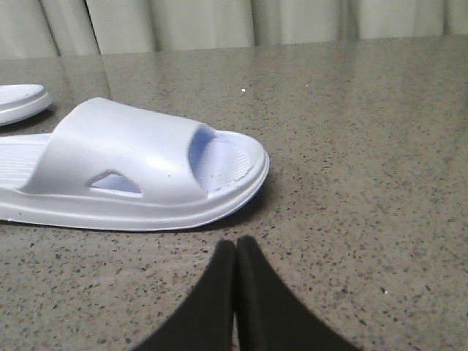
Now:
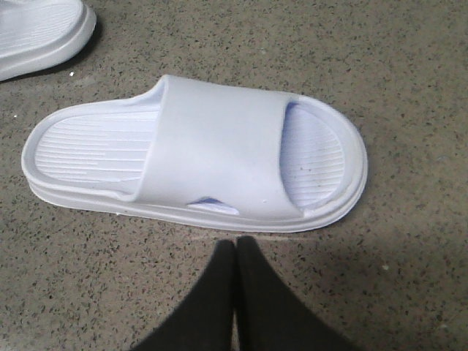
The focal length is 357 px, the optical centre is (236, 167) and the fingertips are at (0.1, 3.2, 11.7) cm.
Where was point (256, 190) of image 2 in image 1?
[162, 166]
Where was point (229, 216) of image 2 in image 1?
[132, 202]
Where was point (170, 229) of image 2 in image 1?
[64, 235]
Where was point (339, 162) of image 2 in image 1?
[245, 165]
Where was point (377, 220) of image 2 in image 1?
[281, 219]
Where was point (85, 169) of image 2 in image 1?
out of view
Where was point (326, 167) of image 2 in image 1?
[234, 171]
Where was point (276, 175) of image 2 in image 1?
[183, 157]
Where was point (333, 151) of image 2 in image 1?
[240, 161]
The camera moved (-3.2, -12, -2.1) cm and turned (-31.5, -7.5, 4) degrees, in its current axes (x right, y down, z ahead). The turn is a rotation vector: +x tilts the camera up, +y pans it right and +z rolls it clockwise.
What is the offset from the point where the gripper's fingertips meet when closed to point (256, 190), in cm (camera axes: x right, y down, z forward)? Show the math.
Same point in image 1: (162, 166)
Lens distortion: small
Corrected for the turn = (162, 166) rotated by (31.5, 7.5, -4) degrees = (195, -46)
Parallax in y = -46 - 190 = -236 px
Pixels from centre = -46 - 167 = -213 px
Depth = (focal length * move down - pixels from centre * move ahead) / parallax = (357 * (-12) - (-213) * (-2.1)) / (-236) = (-4284 - 447.3) / (-236) = -4731.3 / (-236) = 20.0 cm
Right of the camera = (x - centre x) * depth / focal length = (256 - 236) * 20.0 / 357 = 1.1 cm
Down from the camera = (y - centre y) * depth / focal length = (190 - 167) * 20.0 / 357 = 1.3 cm
Offset = (right, down, depth) - fingertips = (1.1, 1.3, 20.0) - (0.1, 3.2, 11.7) = (1.0, -1.9, 8.3) cm
Between the fingers? no
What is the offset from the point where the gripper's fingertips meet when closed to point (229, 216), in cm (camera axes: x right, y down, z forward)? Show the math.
Same point in image 1: (132, 202)
Lens distortion: small
Corrected for the turn = (132, 202) rotated by (31.5, 7.5, -4) degrees = (170, 2)
Parallax in y = 2 - 216 = -214 px
Pixels from centre = 2 - 167 = -165 px
Depth = (focal length * move down - pixels from centre * move ahead) / parallax = (357 * (-12) - (-165) * (-2.1)) / (-214) = (-4284 - 346.5) / (-214) = -4630.5 / (-214) = 21.6 cm
Right of the camera = (x - centre x) * depth / focal length = (229 - 236) * 21.6 / 357 = -0.4 cm
Down from the camera = (y - centre y) * depth / focal length = (216 - 167) * 21.6 / 357 = 3.0 cm
Offset = (right, down, depth) - fingertips = (-0.4, 3.0, 21.6) - (0.1, 3.2, 11.7) = (-0.5, -0.2, 9.9) cm
Between the fingers? no
